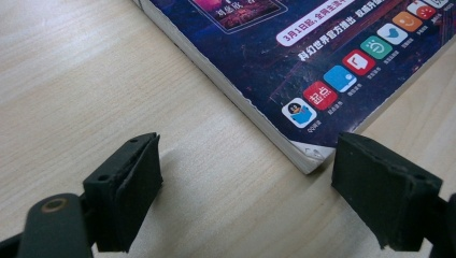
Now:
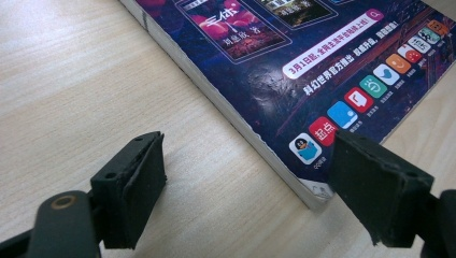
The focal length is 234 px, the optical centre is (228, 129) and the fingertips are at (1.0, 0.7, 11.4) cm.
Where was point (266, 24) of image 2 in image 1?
out of view
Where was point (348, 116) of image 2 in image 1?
[347, 80]
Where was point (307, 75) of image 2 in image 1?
[302, 41]
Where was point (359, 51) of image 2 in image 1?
[362, 11]
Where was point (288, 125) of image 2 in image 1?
[281, 90]
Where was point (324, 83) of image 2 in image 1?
[320, 48]
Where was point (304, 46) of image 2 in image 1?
[301, 13]
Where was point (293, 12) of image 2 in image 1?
out of view
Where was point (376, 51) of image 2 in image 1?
[382, 10]
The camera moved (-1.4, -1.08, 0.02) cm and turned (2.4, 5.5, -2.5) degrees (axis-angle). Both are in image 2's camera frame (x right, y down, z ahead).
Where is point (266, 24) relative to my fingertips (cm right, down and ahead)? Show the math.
Match in image 1: out of view, so can't triangulate
Estimated depth ~ 14.4 cm
Right of the camera = (x - centre x) * depth / focal length = (266 - 228) * 14.4 / 234 = 2.3 cm
Down from the camera = (y - centre y) * depth / focal length = (24 - 129) * 14.4 / 234 = -6.5 cm
Offset = (right, down, depth) - fingertips = (2.3, -6.5, 14.4) - (1.0, 0.7, 11.4) = (1.3, -7.2, 3.0) cm
Would closing now pinch that exact spot? no
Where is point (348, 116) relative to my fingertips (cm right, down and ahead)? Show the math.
Match in image 1: (347, 80)
Lens distortion: small
Corrected for the turn = (347, 80) rotated by (-2.4, -5.5, 2.5) degrees = (321, 96)
Disparity in x = 321 - 348 = -27 px
Pixels from centre = 321 - 228 = 93 px
Depth = (focal length * move right - pixels from centre * move ahead) / disparity = (234 * (-1.4) - 93 * 0.02) / (-27) = (-327.6 - 1.86) / (-27) = -329.46 / (-27) = 12.2 cm
Right of the camera = (x - centre x) * depth / focal length = (348 - 228) * 12.2 / 234 = 6.3 cm
Down from the camera = (y - centre y) * depth / focal length = (116 - 129) * 12.2 / 234 = -0.7 cm
Offset = (right, down, depth) - fingertips = (6.3, -0.7, 12.2) - (1.0, 0.7, 11.4) = (5.3, -1.4, 0.8) cm
Would closing now pinch that exact spot? no
